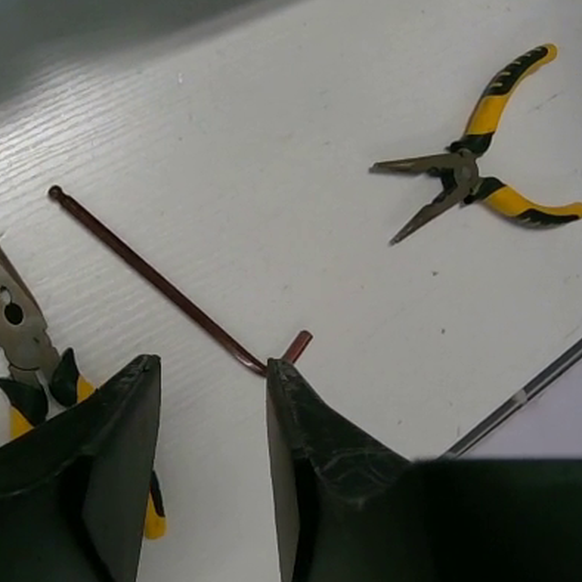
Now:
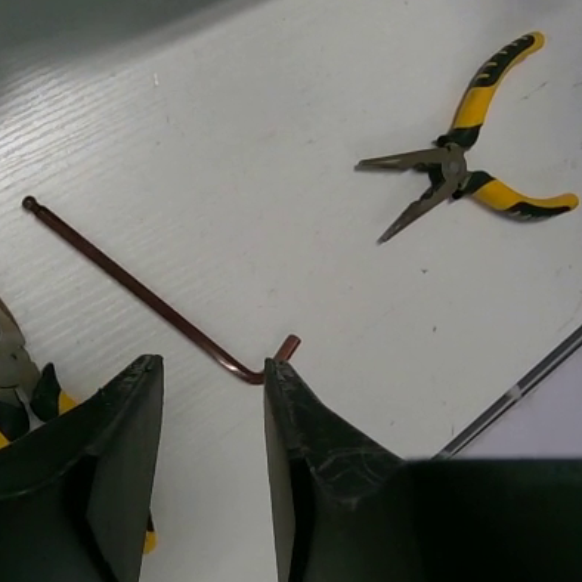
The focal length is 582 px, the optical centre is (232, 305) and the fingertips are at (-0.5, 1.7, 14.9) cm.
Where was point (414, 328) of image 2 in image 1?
[423, 329]
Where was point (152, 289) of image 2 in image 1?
[171, 281]
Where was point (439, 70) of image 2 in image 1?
[454, 77]
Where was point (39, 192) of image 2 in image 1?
[64, 182]
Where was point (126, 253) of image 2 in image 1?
[146, 244]
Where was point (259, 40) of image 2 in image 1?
[280, 44]
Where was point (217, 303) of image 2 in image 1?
[233, 297]
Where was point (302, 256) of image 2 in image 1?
[315, 254]
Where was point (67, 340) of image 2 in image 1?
[87, 326]
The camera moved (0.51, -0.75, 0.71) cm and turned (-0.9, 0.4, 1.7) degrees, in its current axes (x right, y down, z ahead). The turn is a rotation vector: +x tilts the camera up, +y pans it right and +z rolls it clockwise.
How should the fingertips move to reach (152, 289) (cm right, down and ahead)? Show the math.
In image 1: (171, 281)
Lens distortion: small
With the camera's turn undone = (171, 281) rotated by (0.9, -0.4, -1.7) degrees = (166, 274)
Shift in y = 274 - 289 = -15 px
Pixels from centre = 274 - 305 = -31 px
Depth = (focal length * move down - pixels from centre * move ahead) / shift = (582 * (-0.75) - (-31) * 0.71) / (-15) = (-436.5 - (-22.01)) / (-15) = -414.49 / (-15) = 27.6 cm
Right of the camera = (x - centre x) * depth / focal length = (152 - 232) * 27.6 / 582 = -3.8 cm
Down from the camera = (y - centre y) * depth / focal length = (289 - 305) * 27.6 / 582 = -0.8 cm
Offset = (right, down, depth) - fingertips = (-3.8, -0.8, 27.6) - (-0.5, 1.7, 14.9) = (-3.3, -2.5, 12.7) cm
Would closing now pinch that exact spot? no
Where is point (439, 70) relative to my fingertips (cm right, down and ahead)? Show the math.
In image 1: (454, 77)
Lens distortion: small
With the camera's turn undone = (454, 77) rotated by (0.9, -0.4, -1.7) degrees = (444, 61)
Shift in y = 61 - 70 = -9 px, too small to triangulate
Estimated depth: about 32.8 cm
Right of the camera: about 11.8 cm
Down from the camera: about -13.4 cm
Offset = (right, down, depth) - fingertips = (11.8, -13.4, 32.8) - (-0.5, 1.7, 14.9) = (12.3, -15.1, 17.9) cm
Would closing now pinch that exact spot? no
